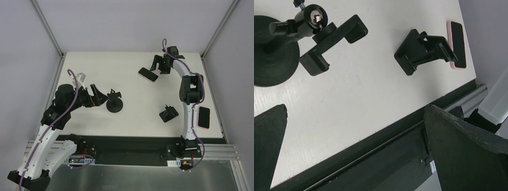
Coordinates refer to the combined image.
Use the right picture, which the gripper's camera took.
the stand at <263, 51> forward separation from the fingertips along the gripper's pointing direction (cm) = 17.5
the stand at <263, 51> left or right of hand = left
